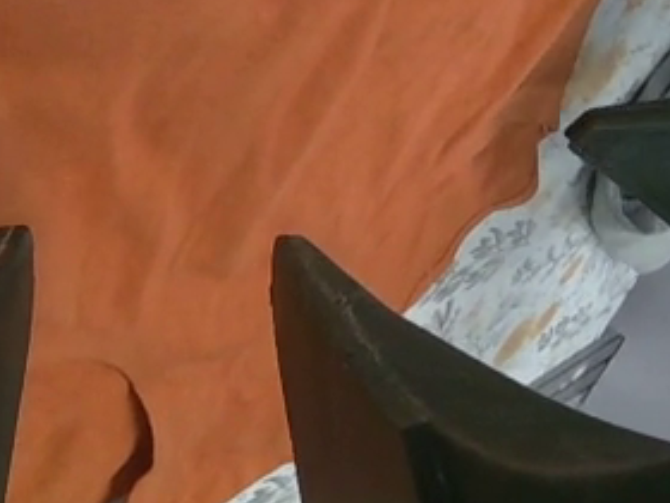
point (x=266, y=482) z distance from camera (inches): 15.4
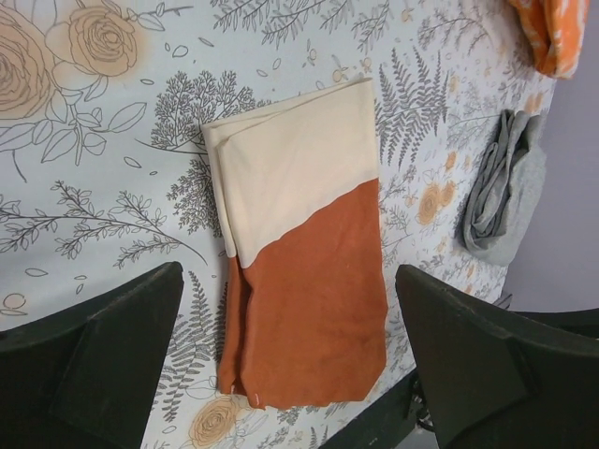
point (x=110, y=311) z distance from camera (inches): 3.7
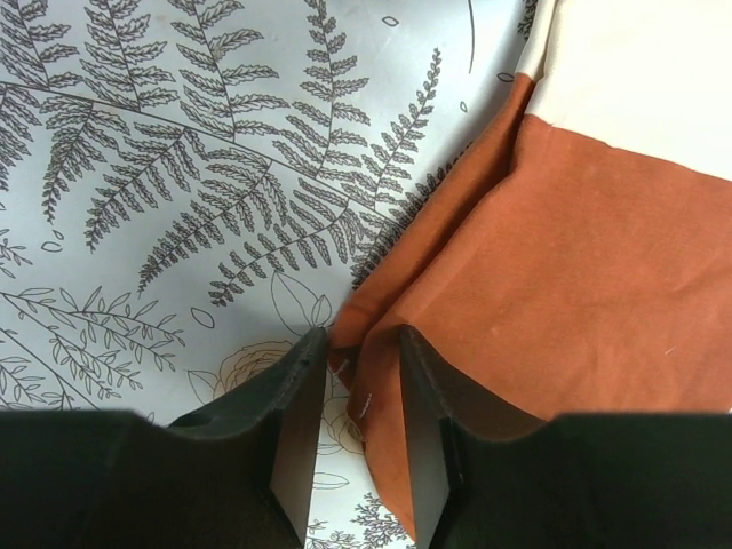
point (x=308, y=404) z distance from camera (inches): 4.1
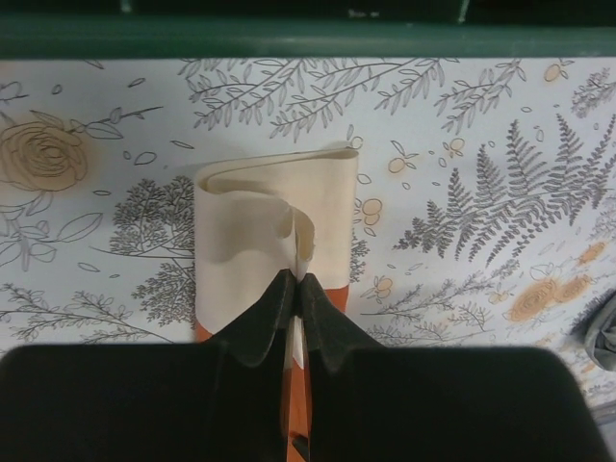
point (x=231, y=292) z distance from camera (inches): 7.0
